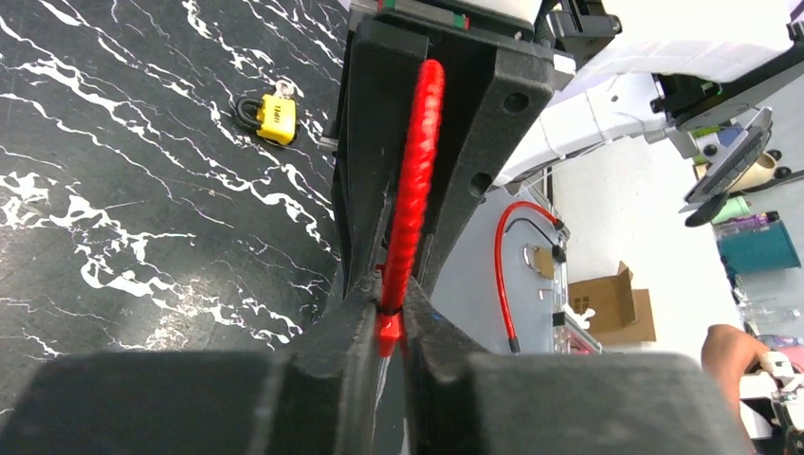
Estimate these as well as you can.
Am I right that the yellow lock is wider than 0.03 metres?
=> Yep
